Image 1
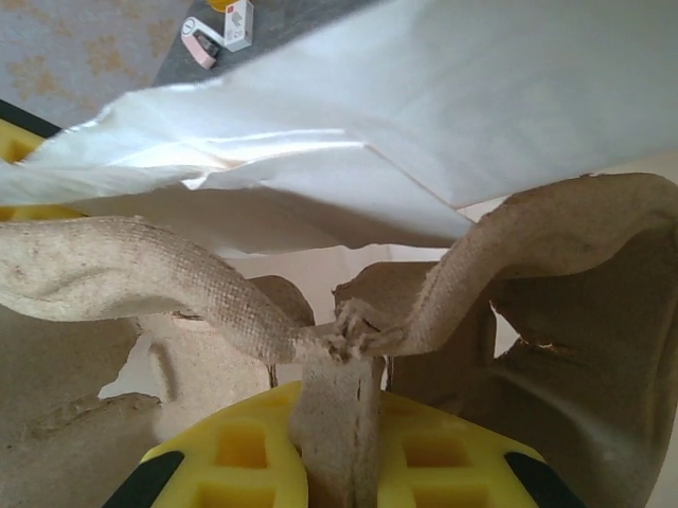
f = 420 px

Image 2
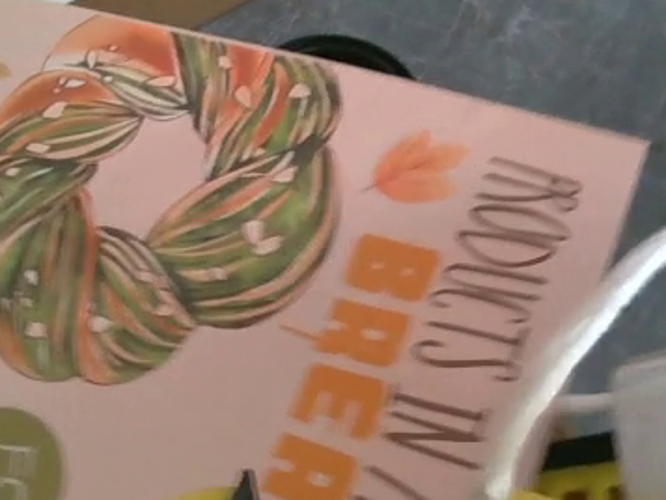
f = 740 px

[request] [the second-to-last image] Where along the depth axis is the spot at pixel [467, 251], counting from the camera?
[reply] approximately 2.4 inches
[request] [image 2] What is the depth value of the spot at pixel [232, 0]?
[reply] approximately 15.2 inches
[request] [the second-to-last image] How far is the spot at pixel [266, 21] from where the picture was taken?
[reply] approximately 19.1 inches
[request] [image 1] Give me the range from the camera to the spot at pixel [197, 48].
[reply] approximately 19.5 inches
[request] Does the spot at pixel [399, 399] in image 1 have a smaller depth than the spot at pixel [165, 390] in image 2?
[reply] yes
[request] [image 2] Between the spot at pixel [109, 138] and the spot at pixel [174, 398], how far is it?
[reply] approximately 3.1 inches
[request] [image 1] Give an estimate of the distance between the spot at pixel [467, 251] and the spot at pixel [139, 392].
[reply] approximately 4.5 inches
